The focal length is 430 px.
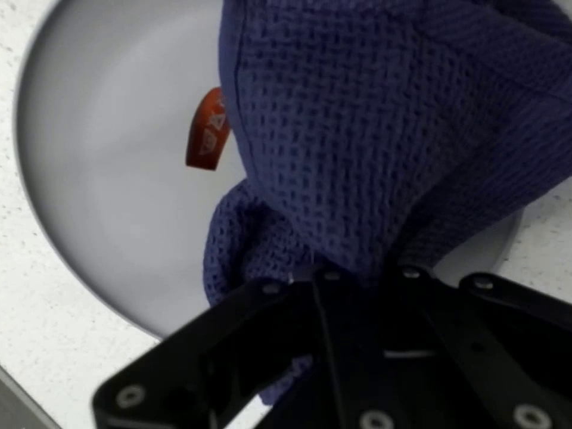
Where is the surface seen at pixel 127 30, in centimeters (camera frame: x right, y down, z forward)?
(-7.3, -8.4, 19.5)

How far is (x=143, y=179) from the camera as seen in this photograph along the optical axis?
0.801 ft

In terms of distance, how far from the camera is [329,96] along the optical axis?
13.0 cm

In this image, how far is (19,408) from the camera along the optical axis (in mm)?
401

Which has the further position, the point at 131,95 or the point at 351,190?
the point at 131,95

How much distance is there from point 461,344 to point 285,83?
86 mm

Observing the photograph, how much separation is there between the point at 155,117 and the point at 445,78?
146 mm

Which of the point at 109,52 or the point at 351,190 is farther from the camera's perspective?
the point at 109,52

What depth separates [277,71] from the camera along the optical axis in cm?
13.3

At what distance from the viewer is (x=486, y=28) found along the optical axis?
13.8cm

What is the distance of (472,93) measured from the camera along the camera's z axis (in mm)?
140

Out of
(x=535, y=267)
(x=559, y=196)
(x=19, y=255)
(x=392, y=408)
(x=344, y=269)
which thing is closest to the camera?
(x=392, y=408)

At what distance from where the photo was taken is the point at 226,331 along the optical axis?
0.102 meters

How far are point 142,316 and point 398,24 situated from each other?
24.5 cm

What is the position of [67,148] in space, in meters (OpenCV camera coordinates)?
(-0.118, -0.036, 0.230)

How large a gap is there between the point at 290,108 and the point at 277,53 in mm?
19

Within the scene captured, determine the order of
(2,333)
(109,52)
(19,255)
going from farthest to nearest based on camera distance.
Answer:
(2,333) → (19,255) → (109,52)

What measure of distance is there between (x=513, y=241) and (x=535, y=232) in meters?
0.016

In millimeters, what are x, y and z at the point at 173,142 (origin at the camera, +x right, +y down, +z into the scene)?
(-61, -38, 230)

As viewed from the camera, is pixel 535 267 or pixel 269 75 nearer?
pixel 269 75

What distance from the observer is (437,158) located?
135 millimetres

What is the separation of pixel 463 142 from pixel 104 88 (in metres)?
0.168

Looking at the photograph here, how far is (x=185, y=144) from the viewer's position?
230mm
